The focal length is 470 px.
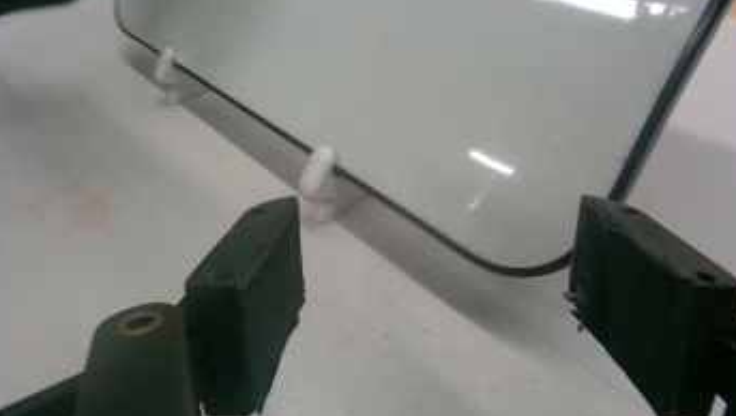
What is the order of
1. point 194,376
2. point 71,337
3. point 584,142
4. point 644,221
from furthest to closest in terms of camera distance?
point 71,337 > point 584,142 > point 644,221 > point 194,376

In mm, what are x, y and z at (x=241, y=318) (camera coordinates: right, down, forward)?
(-19, 16, 70)

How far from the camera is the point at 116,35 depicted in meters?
0.427

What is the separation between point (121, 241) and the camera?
0.761ft

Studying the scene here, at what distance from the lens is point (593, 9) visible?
13.6 cm

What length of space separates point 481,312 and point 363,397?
5.4 centimetres

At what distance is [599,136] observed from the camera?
0.439ft

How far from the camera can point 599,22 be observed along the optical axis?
135 millimetres

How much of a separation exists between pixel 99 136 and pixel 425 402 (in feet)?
0.874

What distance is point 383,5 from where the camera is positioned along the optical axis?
0.191 metres

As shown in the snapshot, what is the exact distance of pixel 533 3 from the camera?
0.148m

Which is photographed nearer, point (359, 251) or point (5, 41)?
point (359, 251)

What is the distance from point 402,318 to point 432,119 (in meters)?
0.076

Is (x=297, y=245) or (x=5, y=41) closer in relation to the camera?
(x=297, y=245)

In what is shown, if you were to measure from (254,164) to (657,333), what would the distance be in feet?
0.734

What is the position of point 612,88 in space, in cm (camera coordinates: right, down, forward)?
(7.2, -3.5, 13.2)

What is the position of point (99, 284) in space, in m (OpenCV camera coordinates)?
(-0.118, 0.034, 0.213)

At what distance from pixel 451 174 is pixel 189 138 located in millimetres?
187

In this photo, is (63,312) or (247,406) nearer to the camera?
(247,406)

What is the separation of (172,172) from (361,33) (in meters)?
0.137

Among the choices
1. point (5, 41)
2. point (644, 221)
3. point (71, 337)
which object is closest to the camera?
point (644, 221)

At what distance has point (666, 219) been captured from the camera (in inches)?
7.61

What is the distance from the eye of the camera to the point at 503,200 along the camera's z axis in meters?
0.153
